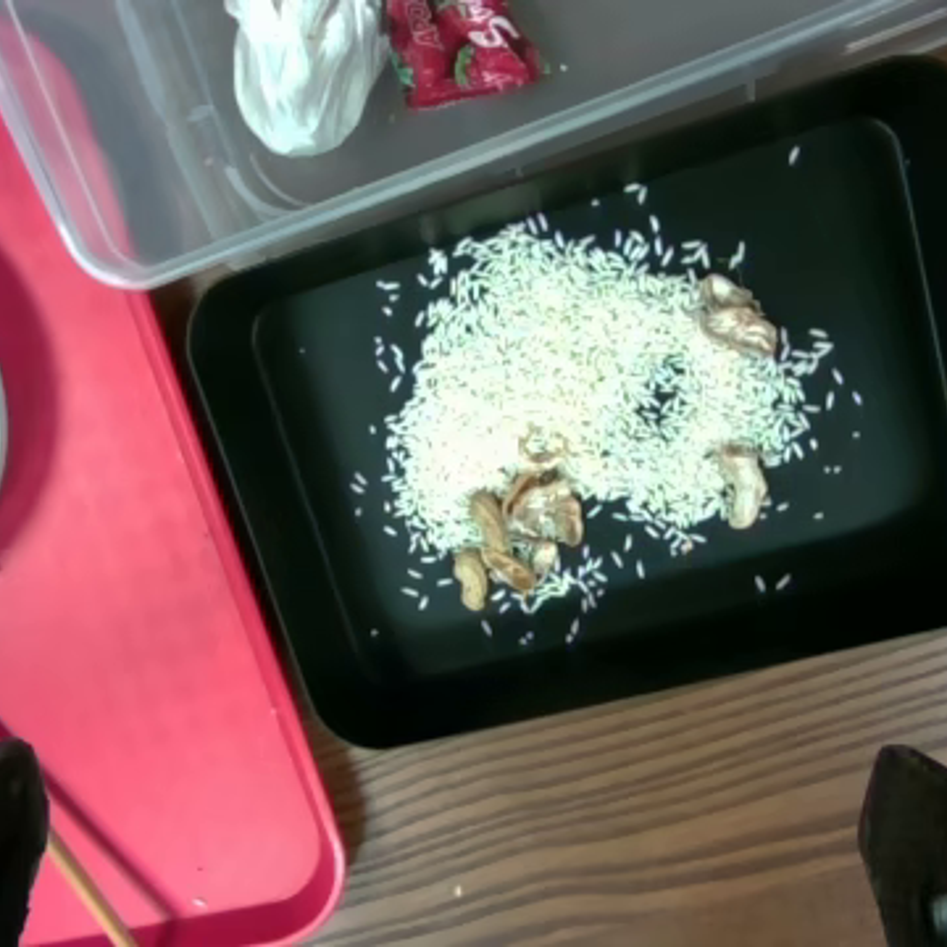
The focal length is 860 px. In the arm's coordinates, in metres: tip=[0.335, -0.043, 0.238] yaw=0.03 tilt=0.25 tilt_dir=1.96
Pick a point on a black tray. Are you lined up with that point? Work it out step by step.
Black tray: at (866, 222)
Where the gripper would land: (511, 444)
Error right in the image ≈ 0.125 m
Error up in the image ≈ 0.083 m
Image right, in the arm's axes = (cos(yaw), sin(yaw)) = (cos(0.03), sin(0.03)) = (1.000, 0.030)
Image up, in the arm's axes = (-sin(yaw), cos(yaw)) = (-0.030, 1.000)
Move = error right × image right + error up × image up = 0.125 × (1.000, 0.030) + 0.083 × (-0.030, 1.000) = (0.123, 0.087) m
Target = tip + move = (0.335, -0.043) + (0.123, 0.087) = (0.458, 0.044) m
Length of the move = √(0.123² + 0.087²) = 0.151 m
Lined up (within 0.02 m)? 0.151 ≥ 0.02, so no
